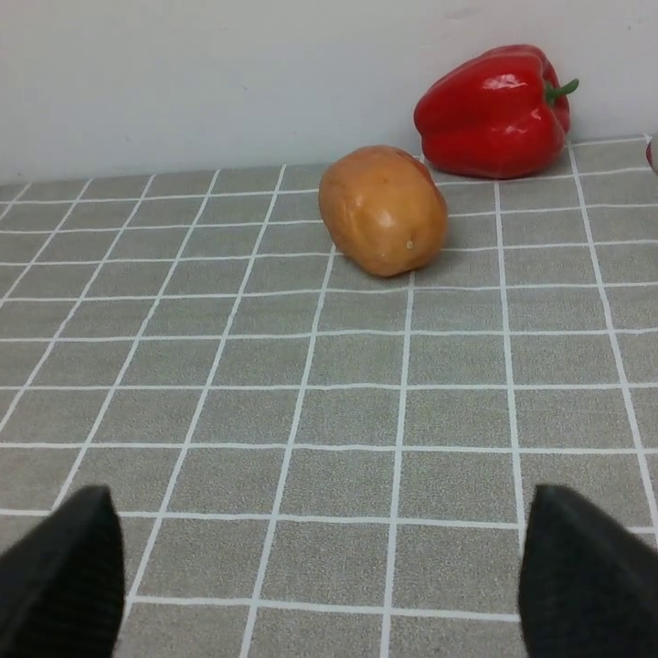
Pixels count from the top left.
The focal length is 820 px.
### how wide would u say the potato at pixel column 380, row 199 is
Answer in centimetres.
5.5 cm

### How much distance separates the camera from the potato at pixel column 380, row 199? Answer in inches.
15.3 in

